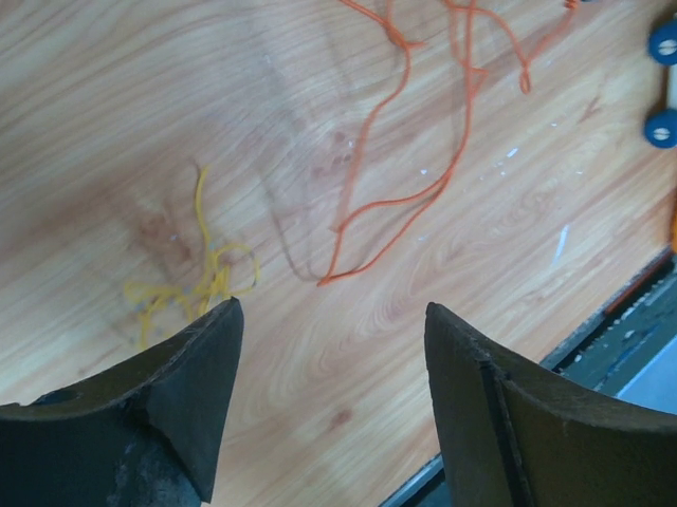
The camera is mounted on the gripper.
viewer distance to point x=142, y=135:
171mm
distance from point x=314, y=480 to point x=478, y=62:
274mm
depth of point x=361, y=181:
231mm
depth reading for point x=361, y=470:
325mm
